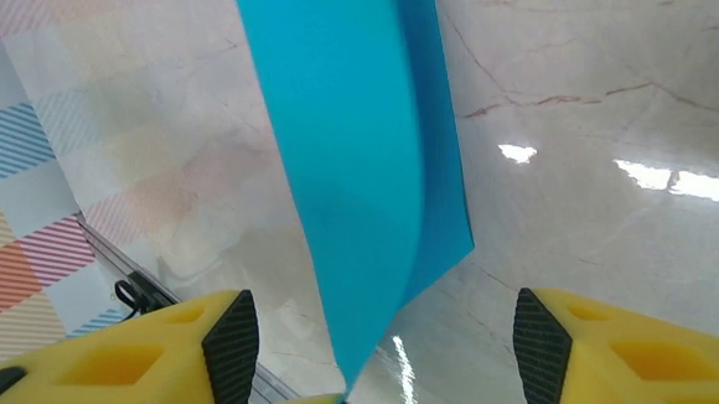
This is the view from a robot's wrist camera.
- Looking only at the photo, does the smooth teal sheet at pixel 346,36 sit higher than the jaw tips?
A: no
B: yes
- B
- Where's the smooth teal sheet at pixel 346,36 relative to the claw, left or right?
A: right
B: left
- B
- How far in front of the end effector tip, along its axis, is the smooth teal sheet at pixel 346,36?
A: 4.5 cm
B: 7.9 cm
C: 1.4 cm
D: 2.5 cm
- B
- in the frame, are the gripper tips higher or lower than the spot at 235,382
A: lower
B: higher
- B
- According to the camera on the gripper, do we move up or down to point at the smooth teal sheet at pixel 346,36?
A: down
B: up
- B
